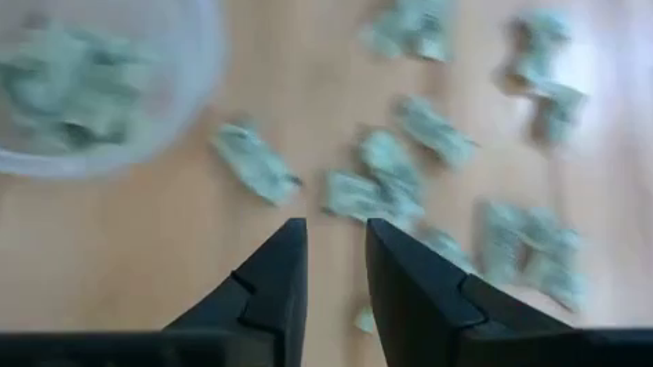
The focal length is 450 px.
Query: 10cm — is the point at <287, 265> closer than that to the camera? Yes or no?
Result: yes
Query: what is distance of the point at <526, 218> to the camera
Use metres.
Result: About 0.315m.
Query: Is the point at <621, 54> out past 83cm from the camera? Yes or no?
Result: no
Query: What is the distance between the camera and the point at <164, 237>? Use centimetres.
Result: I'd estimate 21.9cm.
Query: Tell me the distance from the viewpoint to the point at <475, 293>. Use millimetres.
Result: Around 71mm.
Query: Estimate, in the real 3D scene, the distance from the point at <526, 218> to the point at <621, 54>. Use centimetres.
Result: It's about 21.4cm.
